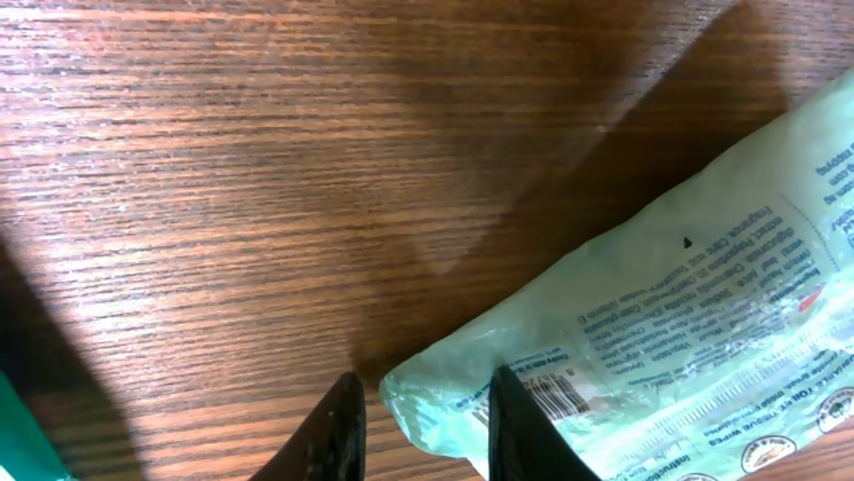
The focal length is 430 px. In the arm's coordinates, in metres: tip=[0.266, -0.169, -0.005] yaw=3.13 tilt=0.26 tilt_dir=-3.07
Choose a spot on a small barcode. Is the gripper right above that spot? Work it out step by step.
Small barcode: at (554, 393)
Spot straight below the gripper: (423, 394)
Error right in the picture ≈ 0.026 m
Error up in the picture ≈ 0.003 m
Picture right, in the arm's axes = (cos(yaw), sin(yaw)) = (cos(3.13), sin(3.13)) = (-1.000, 0.012)
Picture up, in the arm's axes = (-sin(yaw), cos(yaw)) = (-0.012, -1.000)
Move = error right * picture right + error up * picture up = 0.026 * (-1.000, 0.012) + 0.003 * (-0.012, -1.000) = (-0.026, -0.003) m
Target = tip + move = (0.266, -0.169) + (-0.026, -0.003) = (0.240, -0.172) m
Length of the move = sqrt((-0.026)^2 + (-0.003)^2) = 0.026 m
Lined up (within 0.02 m)? 0.026 >= 0.02, so no
